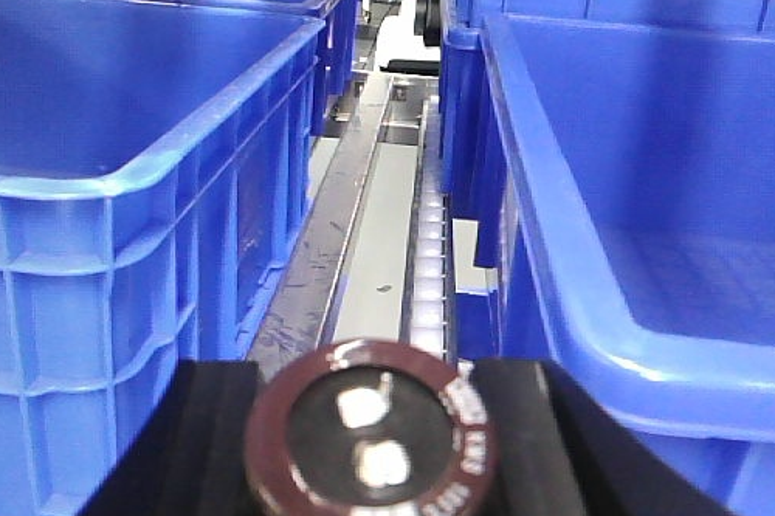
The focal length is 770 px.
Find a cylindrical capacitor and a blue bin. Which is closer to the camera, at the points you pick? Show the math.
Cylindrical capacitor: pixel (369, 453), depth ≈ 8.3 cm
Blue bin: pixel (90, 161), depth ≈ 67.5 cm
Depths: 8.3 < 67.5
Closer: cylindrical capacitor
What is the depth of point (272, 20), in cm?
60.2
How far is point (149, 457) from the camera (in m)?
0.086
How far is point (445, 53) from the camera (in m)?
0.648
